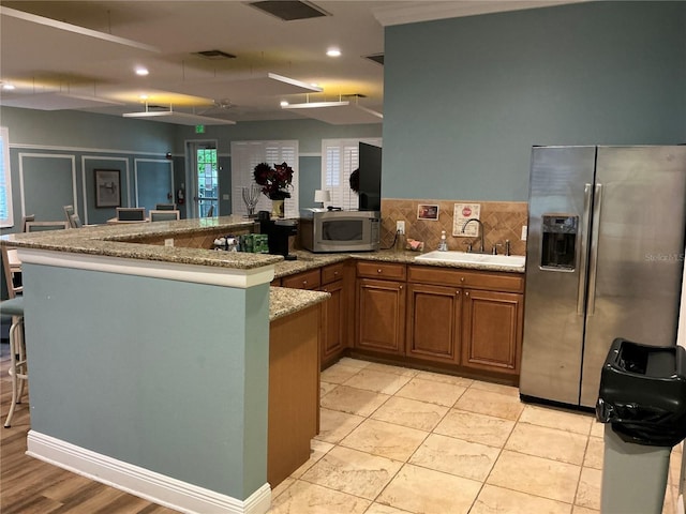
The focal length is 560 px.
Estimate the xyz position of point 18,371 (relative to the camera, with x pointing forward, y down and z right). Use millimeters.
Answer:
(3672, 752, -2136)

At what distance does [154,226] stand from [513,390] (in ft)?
9.17

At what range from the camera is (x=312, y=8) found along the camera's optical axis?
4434 mm

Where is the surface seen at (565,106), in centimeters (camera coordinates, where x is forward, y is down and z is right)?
(416, -113, 166)

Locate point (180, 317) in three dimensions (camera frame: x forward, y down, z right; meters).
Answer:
(2.41, 0.26, -0.70)

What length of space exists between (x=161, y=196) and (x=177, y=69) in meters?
6.21

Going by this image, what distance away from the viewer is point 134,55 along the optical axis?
17.3 ft

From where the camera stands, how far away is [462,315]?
13.6 feet

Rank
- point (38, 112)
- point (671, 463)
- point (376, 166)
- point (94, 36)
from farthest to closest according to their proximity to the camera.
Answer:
point (38, 112) > point (376, 166) > point (94, 36) > point (671, 463)

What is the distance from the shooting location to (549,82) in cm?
419

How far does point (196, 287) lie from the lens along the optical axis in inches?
92.6

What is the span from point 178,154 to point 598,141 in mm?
10864

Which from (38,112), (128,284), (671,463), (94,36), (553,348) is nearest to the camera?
(128,284)

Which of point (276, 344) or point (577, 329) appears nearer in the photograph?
point (276, 344)

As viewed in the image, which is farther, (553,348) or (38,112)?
(38,112)

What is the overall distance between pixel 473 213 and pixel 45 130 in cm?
897

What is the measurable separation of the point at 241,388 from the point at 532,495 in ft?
4.96

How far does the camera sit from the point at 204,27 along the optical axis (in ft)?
16.7

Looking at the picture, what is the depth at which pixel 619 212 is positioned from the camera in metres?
3.42

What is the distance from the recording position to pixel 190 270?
2.35m

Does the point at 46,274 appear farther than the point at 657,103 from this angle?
No

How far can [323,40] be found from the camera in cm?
551

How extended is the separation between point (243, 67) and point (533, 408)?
5.42 meters
